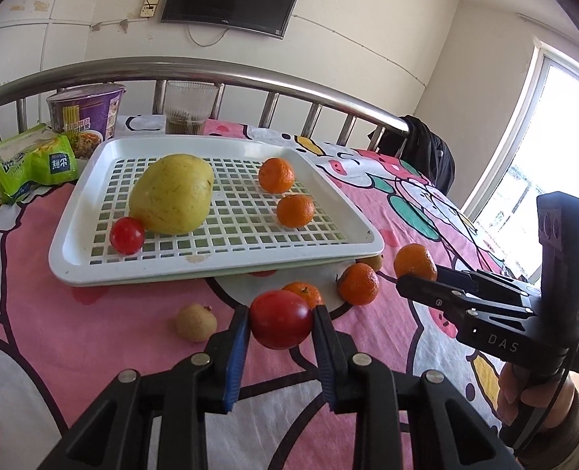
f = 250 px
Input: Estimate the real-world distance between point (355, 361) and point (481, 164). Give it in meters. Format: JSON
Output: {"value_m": 2.081}
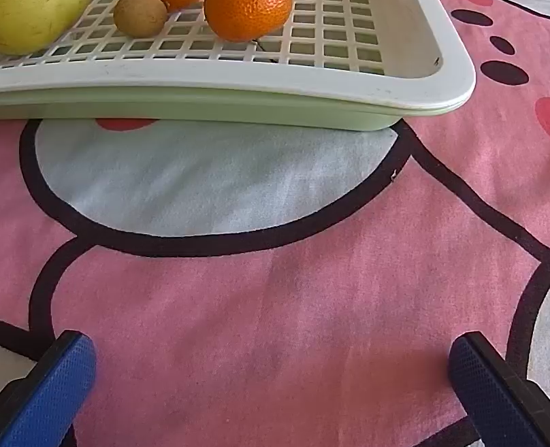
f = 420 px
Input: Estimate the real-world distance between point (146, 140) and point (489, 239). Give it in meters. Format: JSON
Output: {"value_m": 0.136}
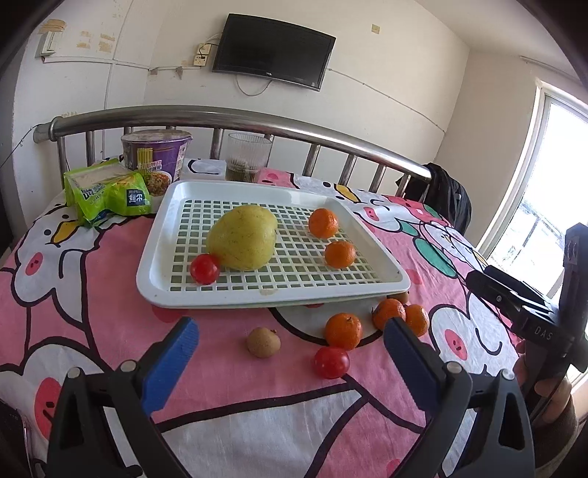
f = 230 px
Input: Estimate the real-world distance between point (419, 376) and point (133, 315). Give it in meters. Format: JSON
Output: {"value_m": 0.218}
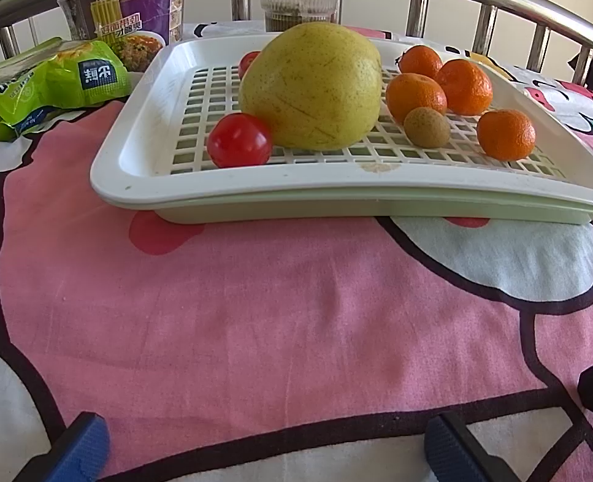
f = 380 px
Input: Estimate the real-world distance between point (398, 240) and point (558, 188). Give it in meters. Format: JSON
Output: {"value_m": 0.090}
